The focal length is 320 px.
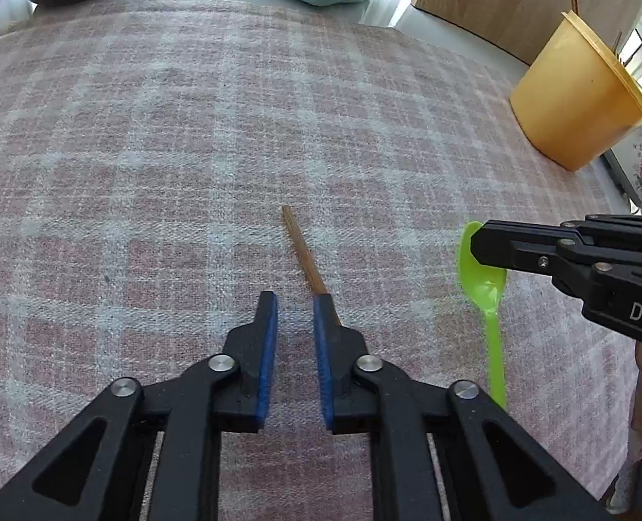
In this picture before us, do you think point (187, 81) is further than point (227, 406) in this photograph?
Yes

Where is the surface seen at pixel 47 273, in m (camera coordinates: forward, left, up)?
(0.102, 0.120, -0.011)

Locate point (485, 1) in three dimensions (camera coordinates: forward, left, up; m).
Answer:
(0.307, -0.262, 0.372)

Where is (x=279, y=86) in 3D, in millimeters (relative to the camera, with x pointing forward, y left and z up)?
(178, 25, 110)

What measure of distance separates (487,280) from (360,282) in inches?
2.47

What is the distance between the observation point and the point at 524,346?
6.80 inches

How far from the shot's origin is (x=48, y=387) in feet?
0.289

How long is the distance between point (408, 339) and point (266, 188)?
102mm

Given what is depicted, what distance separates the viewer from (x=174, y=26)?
17.1 cm

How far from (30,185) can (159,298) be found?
97 millimetres

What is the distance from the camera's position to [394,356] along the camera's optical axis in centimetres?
14.4

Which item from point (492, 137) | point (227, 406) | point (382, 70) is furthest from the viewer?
point (492, 137)

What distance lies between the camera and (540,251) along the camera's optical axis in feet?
0.358

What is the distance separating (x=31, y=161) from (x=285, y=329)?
0.162 meters

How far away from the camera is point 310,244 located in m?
0.149

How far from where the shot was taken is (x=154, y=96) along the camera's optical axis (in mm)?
145

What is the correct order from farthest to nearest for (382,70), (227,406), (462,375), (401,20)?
(401,20) → (382,70) → (462,375) → (227,406)

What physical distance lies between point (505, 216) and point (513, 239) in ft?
0.328

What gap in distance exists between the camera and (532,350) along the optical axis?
0.571ft

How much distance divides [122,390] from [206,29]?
23.9cm

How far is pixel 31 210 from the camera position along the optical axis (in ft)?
0.345

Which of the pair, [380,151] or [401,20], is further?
[401,20]
